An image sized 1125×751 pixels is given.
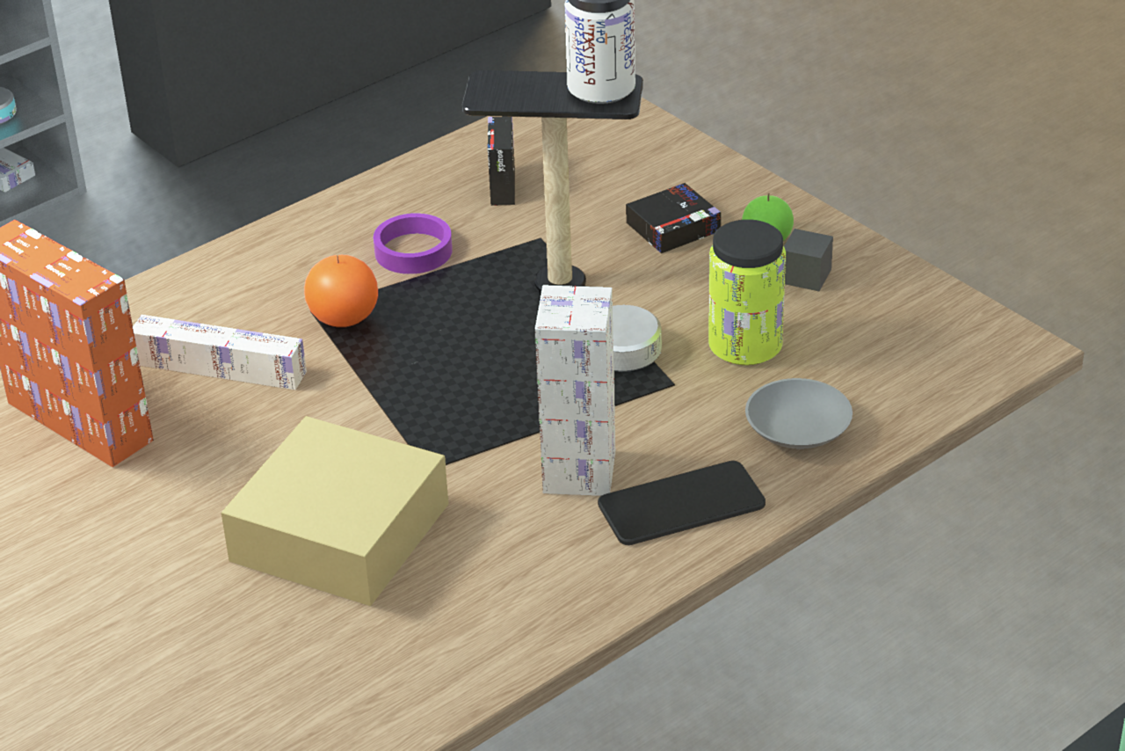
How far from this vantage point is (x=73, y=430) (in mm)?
2416

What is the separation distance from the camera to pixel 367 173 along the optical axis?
2837 millimetres

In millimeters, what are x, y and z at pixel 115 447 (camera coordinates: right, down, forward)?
(-469, 75, 2389)

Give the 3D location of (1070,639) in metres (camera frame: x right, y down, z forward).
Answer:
(0.691, 0.359, 3.091)

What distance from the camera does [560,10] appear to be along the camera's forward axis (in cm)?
452.3

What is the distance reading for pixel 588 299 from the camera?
225.0cm

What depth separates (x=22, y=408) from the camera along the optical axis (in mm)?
2473

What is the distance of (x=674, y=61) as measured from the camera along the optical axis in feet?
14.28

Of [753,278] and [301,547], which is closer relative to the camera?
[301,547]

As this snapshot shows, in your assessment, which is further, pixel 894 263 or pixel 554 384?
pixel 894 263

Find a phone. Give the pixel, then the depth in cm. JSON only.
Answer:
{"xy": [680, 502], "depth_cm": 231.5}

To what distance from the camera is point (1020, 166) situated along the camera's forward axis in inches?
158.39

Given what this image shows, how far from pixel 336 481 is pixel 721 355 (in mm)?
482

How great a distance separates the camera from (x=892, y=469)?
2.36 meters

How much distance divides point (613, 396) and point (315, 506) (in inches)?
12.89

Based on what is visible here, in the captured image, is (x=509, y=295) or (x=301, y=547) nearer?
(x=301, y=547)

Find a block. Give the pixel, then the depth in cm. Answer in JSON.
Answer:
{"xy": [808, 259], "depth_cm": 259.0}

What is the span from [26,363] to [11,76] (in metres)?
1.77

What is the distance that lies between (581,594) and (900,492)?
3.987 feet
